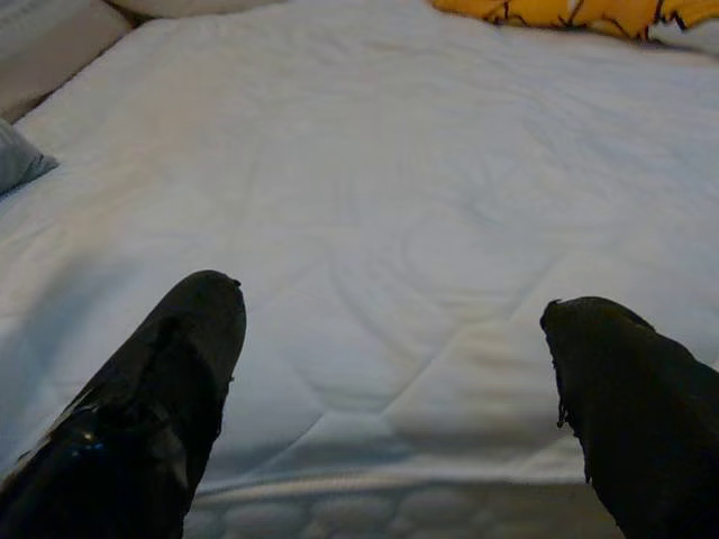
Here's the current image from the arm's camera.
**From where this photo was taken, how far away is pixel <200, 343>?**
Around 7.9 cm.

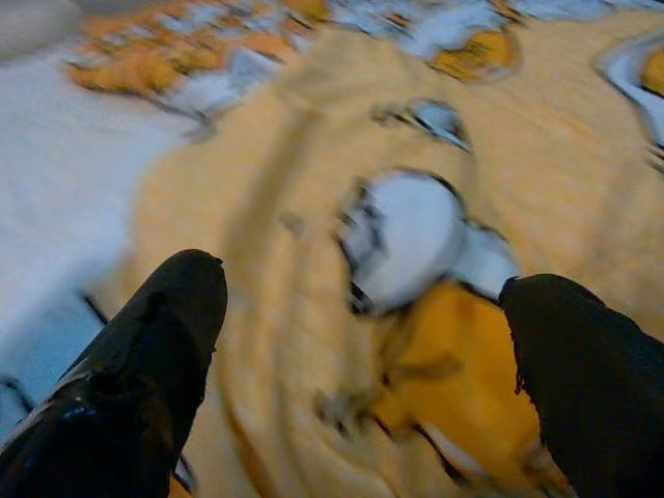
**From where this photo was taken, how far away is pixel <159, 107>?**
Around 67.1 cm.

